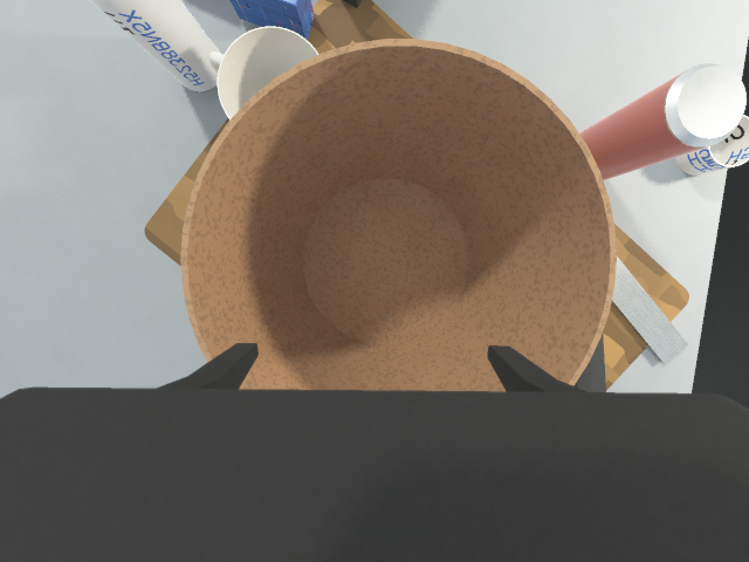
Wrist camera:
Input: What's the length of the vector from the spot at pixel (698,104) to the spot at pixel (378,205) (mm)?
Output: Roughly 247 millimetres.
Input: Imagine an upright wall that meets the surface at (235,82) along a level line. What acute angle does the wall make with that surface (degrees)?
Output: Roughly 6 degrees.
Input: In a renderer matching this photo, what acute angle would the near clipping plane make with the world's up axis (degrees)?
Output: Roughly 85 degrees.
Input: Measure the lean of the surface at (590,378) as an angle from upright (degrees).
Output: Roughly 90 degrees.
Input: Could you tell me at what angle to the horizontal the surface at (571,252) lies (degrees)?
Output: Roughly 86 degrees.
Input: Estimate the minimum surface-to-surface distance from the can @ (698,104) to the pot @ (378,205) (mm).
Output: Roughly 83 millimetres.
